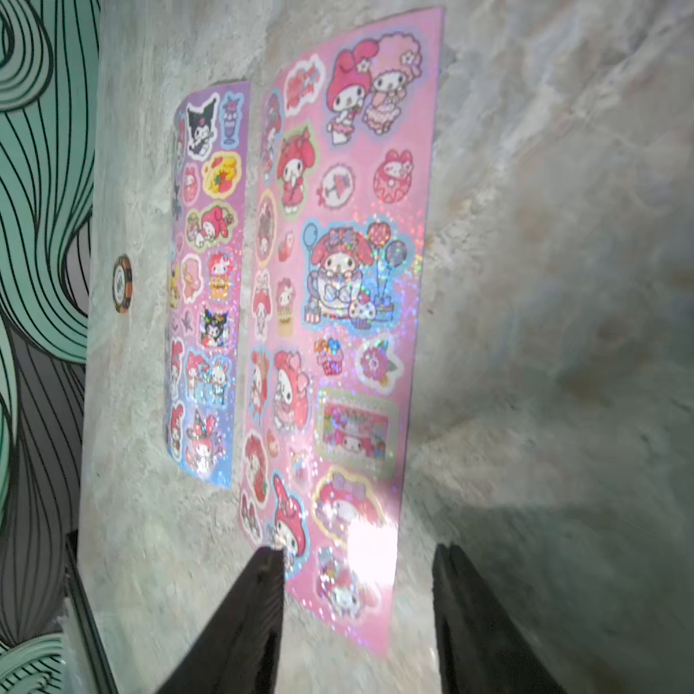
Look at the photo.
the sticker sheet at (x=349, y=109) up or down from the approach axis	up
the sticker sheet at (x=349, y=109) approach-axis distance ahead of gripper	6.8 centimetres
